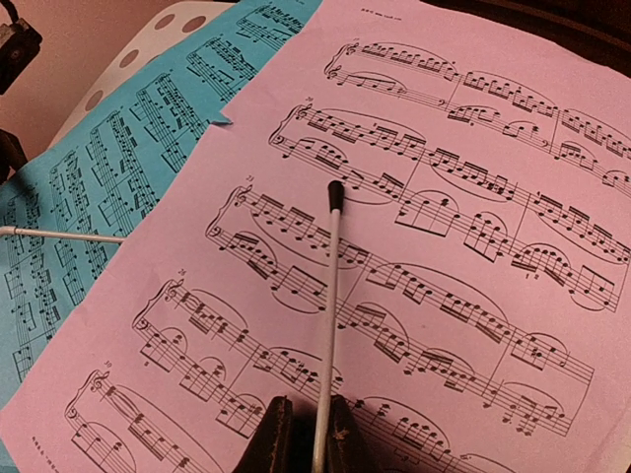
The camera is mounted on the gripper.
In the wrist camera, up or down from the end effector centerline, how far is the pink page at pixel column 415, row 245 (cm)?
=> 3.9 cm up.
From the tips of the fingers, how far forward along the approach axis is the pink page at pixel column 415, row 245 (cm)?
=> About 3.3 cm.
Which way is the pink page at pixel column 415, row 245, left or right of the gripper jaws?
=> Right.
